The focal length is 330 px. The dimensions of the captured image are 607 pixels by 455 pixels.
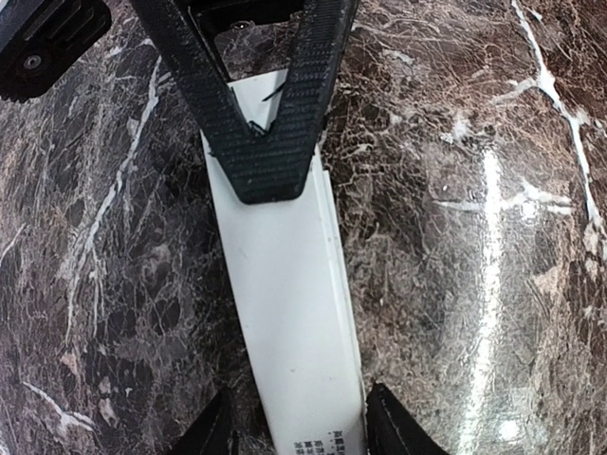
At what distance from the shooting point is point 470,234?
121mm

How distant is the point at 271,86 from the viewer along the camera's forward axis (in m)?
0.075

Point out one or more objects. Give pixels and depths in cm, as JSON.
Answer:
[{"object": "cover", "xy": [285, 314], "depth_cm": 8.0}]

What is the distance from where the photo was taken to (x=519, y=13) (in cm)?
13.3

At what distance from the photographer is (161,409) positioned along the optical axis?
0.129m

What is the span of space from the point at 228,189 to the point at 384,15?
0.140 metres

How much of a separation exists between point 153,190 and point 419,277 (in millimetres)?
128

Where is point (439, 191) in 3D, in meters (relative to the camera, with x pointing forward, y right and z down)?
(0.126, 0.060, -0.015)

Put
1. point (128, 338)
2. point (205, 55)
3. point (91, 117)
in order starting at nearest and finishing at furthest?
1. point (205, 55)
2. point (128, 338)
3. point (91, 117)

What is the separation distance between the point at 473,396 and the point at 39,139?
0.297 m

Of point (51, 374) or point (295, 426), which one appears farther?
point (51, 374)

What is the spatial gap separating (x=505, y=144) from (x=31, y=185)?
10.97 inches

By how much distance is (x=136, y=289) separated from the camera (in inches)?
5.58

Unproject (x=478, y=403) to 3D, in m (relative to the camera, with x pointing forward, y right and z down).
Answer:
(0.108, 0.077, 0.073)

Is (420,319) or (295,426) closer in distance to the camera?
(295,426)

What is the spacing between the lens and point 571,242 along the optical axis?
0.111m

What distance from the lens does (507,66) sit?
130 millimetres

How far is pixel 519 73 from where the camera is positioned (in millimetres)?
128
